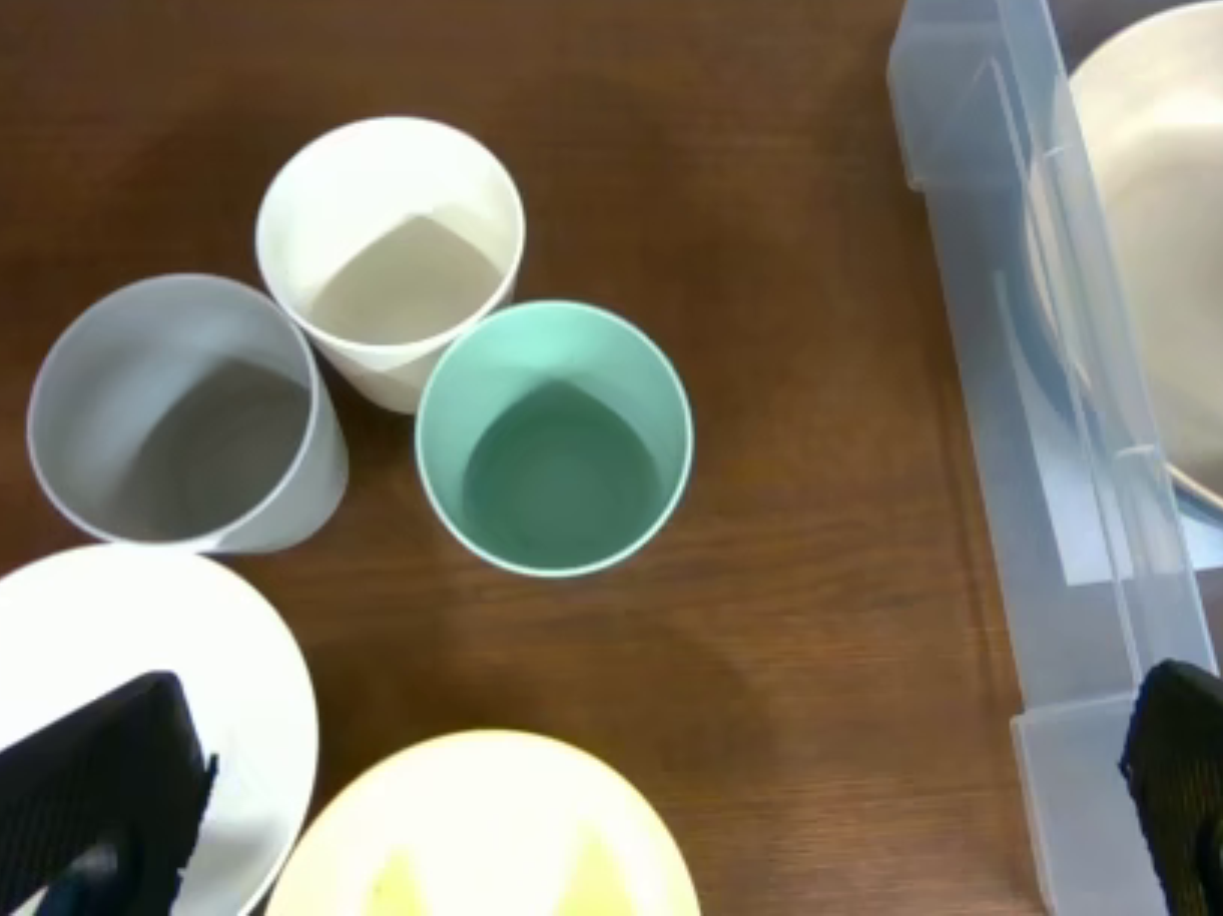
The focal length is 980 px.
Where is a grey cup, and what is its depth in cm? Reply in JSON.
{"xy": [181, 424], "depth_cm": 32.3}
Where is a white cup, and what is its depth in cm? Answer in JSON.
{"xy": [389, 211], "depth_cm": 32.9}
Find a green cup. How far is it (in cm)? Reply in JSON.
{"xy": [557, 415], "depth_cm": 34.4}
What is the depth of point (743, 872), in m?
0.314
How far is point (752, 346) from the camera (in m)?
0.374
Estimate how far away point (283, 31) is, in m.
0.403
